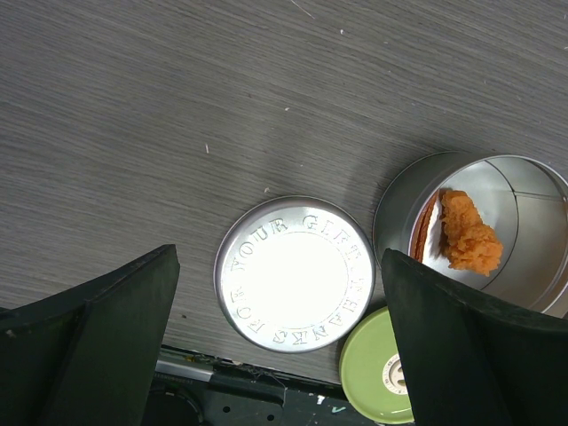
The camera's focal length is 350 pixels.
- I want to know how far point (358,121) is from point (306,197). Report lengths in millimetres.
- 74 millimeters
- What distance is point (358,121) from the camera at (millimetres)?
- 277 millimeters
- Work out how far point (306,197) is from the camera's viewpoint. Report lengths in millimetres.
- 278 millimeters
